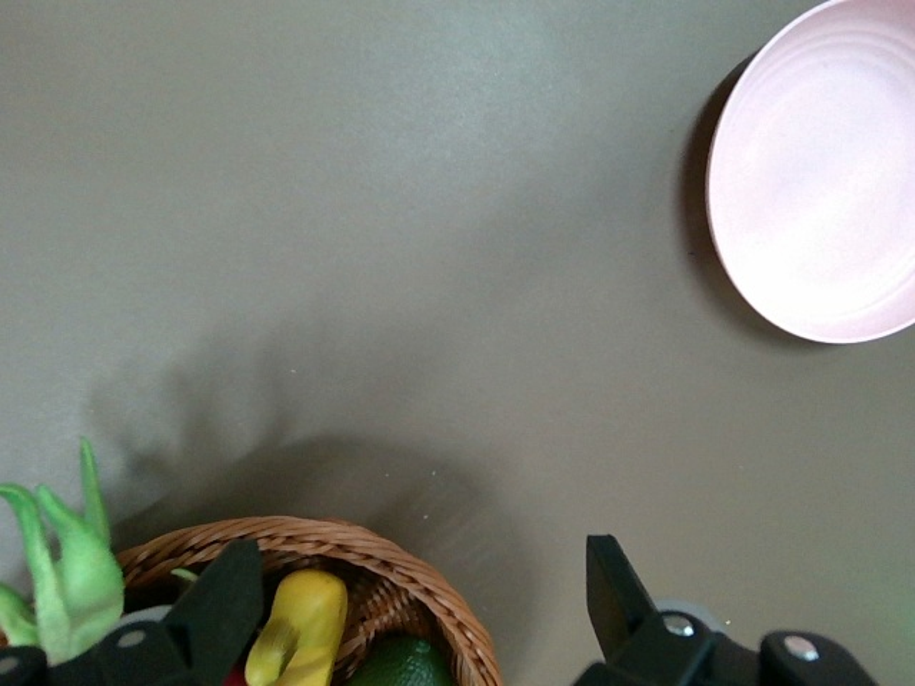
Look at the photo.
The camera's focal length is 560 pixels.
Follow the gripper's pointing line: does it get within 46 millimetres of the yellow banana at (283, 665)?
no
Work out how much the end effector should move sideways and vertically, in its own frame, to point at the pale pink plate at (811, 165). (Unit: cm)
22.8 centimetres right, then 15.0 centimetres up
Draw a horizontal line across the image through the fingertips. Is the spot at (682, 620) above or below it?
below
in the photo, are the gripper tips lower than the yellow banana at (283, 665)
no
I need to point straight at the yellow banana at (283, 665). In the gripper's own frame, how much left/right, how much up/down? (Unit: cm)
6.2 centimetres left, then 7.9 centimetres down
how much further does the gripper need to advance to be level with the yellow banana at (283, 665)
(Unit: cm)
5.5 centimetres
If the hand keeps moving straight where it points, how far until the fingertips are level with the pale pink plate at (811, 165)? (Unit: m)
0.189 metres
